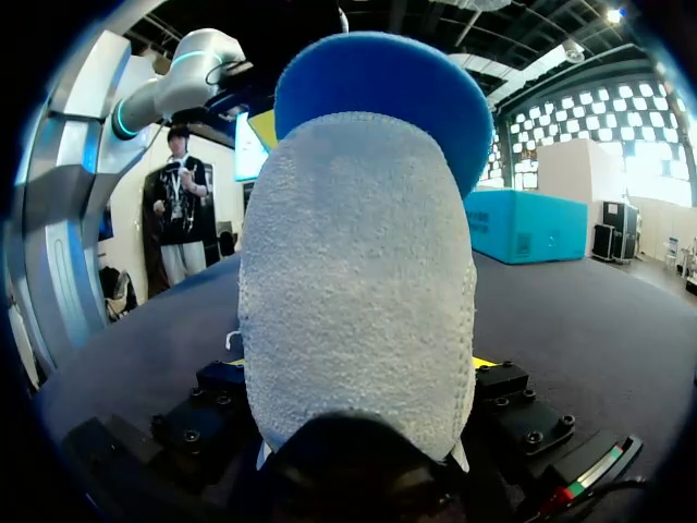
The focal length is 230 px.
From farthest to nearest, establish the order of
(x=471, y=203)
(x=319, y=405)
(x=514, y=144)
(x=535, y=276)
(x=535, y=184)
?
(x=514, y=144)
(x=535, y=184)
(x=471, y=203)
(x=535, y=276)
(x=319, y=405)

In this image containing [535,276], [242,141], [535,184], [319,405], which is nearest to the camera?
[319,405]

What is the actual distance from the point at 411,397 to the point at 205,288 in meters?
0.384

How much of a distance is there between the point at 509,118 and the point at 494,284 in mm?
6413

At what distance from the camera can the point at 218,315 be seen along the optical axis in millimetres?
226

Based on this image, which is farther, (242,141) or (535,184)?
(535,184)

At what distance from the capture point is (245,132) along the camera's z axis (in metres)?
1.535

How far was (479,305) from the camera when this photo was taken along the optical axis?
23.2 centimetres

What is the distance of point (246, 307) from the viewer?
53 mm

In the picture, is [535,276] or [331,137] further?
[535,276]

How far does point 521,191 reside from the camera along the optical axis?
334mm

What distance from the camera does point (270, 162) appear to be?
0.189 ft

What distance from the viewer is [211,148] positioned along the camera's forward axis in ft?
9.417

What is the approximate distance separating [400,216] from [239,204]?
4.502m

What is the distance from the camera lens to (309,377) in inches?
1.76

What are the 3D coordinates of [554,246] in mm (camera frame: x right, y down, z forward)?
(413, -45, 367)

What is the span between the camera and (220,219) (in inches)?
117.61

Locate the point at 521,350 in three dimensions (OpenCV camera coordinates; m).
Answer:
(0.126, 0.066, 0.144)

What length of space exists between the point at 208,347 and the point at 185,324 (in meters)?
0.072

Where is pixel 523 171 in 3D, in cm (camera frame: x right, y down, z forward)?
(381.1, -229.6, 414.6)

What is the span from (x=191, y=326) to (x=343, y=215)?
0.248 m

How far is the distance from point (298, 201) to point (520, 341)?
0.647 ft

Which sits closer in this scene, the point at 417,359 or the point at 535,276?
the point at 417,359
